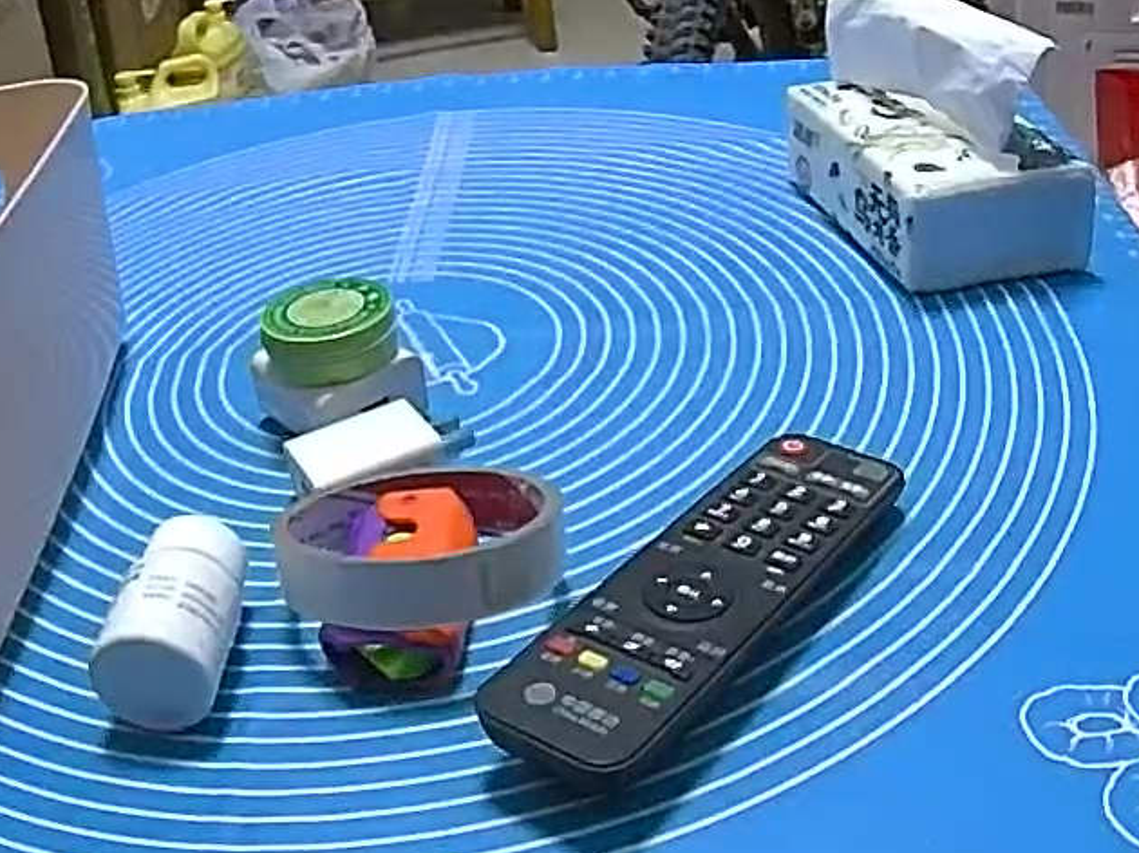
Prompt: Getting the tape roll @ (420, 548) to the black remote @ (696, 608) means moving it which way on screen, right or left? Answer in JSON.
Response: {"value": "right"}

Prompt: With the white pill bottle @ (172, 620) as the reference, is the white adapter @ (366, 445) to its left or right in the image? Answer in JSON.
Response: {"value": "right"}

Prompt: If the robot picked up the tissue box @ (941, 174), which horizontal direction would it need to carry it to reach the purple toy @ (393, 662)? Answer in JSON.
Response: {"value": "left"}

Prompt: In image coordinates, must the black remote @ (696, 608) move up or down to reach the tissue box @ (941, 174)? Answer in JSON.
Response: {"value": "up"}

Prompt: Based on the image, is the white pill bottle @ (172, 620) more than 0.7 in across? Answer in JSON.
Response: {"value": true}

Prompt: To put the black remote @ (696, 608) where the green-lidded jar @ (329, 337) is, should it go right or left in the photo? Answer in JSON.
Response: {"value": "left"}

Prompt: vertically in the picture, does the green-lidded jar @ (329, 337) go down or up to reach the tape roll @ (420, 548)? Answer in JSON.
Response: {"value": "down"}

